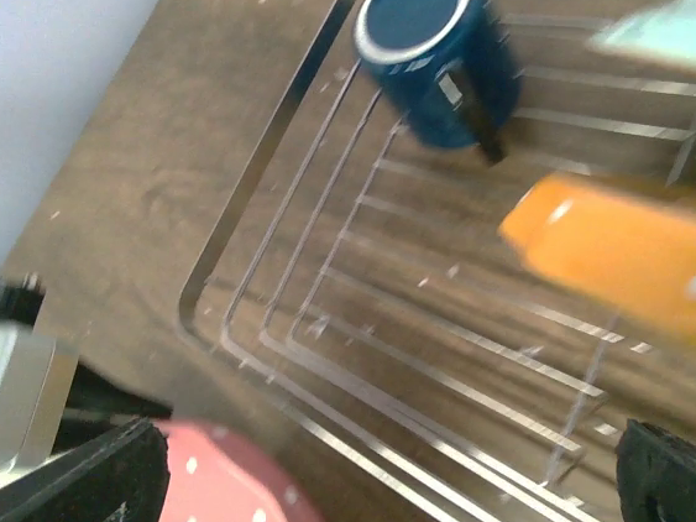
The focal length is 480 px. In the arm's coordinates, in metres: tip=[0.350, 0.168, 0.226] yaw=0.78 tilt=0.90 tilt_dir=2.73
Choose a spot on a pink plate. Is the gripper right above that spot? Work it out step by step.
Pink plate: pixel (228, 512)
Spot straight below the gripper: (548, 461)
Gap right in the image ≈ -0.149 m
Gap up in the image ≈ -0.026 m
Image right, in the arm's axes = (cos(yaw), sin(yaw)) = (cos(0.78), sin(0.78)) = (0.711, 0.703)
Image up, in the arm's axes = (-sin(yaw), cos(yaw)) = (-0.703, 0.711)
Move = gap right × image right + gap up × image up = -0.149 × (0.711, 0.703) + (-0.026) × (-0.703, 0.711) = (-0.088, -0.123) m
Goal = tip + move = (0.350, 0.168) + (-0.088, -0.123) = (0.262, 0.045) m
Distance to move = √((-0.088)² + (-0.123)²) = 0.151 m
Lined up (within 0.02 m)? 0.151 ≥ 0.02, so no
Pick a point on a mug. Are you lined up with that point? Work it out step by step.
Mug: pixel (437, 59)
Spot straight below the gripper: (548, 461)
Gap right in the image ≈ -0.019 m
Gap up in the image ≈ 0.200 m
Image right, in the arm's axes = (cos(yaw), sin(yaw)) = (cos(0.78), sin(0.78)) = (0.711, 0.703)
Image up, in the arm's axes = (-sin(yaw), cos(yaw)) = (-0.703, 0.711)
Move = gap right × image right + gap up × image up = -0.019 × (0.711, 0.703) + 0.200 × (-0.703, 0.711) = (-0.154, 0.129) m
Goal = tip + move = (0.350, 0.168) + (-0.154, 0.129) = (0.196, 0.297) m
Distance to move = √((-0.154)² + 0.129²) = 0.201 m
Lined up (within 0.02 m)? 0.201 ≥ 0.02, so no
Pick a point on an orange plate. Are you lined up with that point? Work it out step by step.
Orange plate: pixel (647, 270)
Spot straight below the gripper: (548, 461)
Gap right in the image ≈ 0.053 m
Gap up in the image ≈ 0.041 m
Image right, in the arm's axes = (cos(yaw), sin(yaw)) = (cos(0.78), sin(0.78)) = (0.711, 0.703)
Image up, in the arm's axes = (-sin(yaw), cos(yaw)) = (-0.703, 0.711)
Move = gap right × image right + gap up × image up = 0.053 × (0.711, 0.703) + 0.041 × (-0.703, 0.711) = (0.009, 0.066) m
Goal = tip + move = (0.350, 0.168) + (0.009, 0.066) = (0.359, 0.234) m
Distance to move = √(0.009² + 0.066²) = 0.067 m
Lined up (within 0.02 m)? 0.067 ≥ 0.02, so no
